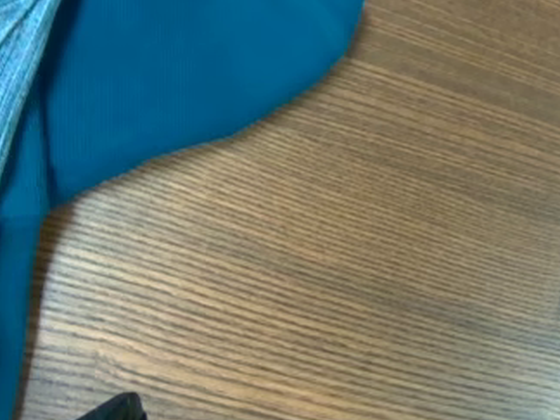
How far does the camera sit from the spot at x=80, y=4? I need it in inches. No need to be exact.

Approx. 7 inches

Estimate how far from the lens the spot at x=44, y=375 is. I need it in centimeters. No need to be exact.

Approx. 19 centimeters

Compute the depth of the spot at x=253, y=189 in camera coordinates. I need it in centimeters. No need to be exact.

Approx. 21 centimeters

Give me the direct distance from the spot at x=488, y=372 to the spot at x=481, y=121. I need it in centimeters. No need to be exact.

Approx. 10 centimeters

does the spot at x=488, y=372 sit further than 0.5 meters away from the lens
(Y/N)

N

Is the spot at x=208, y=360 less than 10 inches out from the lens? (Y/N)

Y

